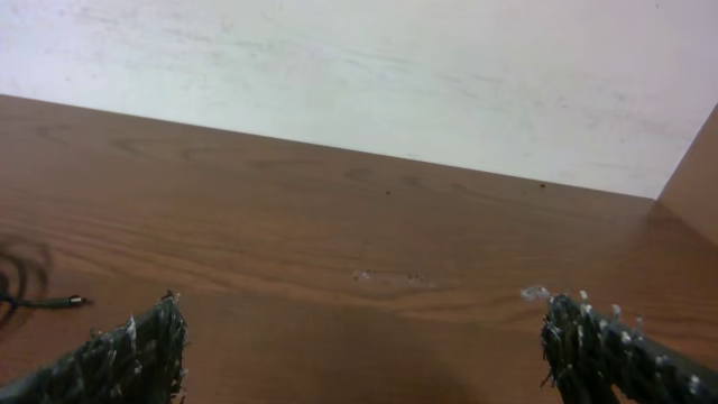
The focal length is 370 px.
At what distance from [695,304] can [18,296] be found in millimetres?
646

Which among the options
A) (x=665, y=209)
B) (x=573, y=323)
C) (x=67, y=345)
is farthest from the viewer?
(x=665, y=209)

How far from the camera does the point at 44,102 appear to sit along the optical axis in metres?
0.572

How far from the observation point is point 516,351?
0.997 feet

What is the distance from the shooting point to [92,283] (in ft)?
0.965

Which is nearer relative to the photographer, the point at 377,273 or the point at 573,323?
the point at 573,323

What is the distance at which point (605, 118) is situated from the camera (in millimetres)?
567

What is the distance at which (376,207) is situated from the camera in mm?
465

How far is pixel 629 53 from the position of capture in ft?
1.704

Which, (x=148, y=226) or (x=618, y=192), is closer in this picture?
(x=148, y=226)

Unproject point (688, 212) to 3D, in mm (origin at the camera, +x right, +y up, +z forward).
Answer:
(538, -20, 583)

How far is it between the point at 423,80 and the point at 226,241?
367 millimetres

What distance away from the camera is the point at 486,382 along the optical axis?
0.275 meters

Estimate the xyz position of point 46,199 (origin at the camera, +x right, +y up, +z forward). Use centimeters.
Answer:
(-32.1, 0.1, 37.4)

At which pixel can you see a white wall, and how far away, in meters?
(370, 67), 0.538 meters

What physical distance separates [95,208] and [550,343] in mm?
431

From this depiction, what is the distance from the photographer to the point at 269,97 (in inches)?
22.23

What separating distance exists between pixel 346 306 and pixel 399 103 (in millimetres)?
353
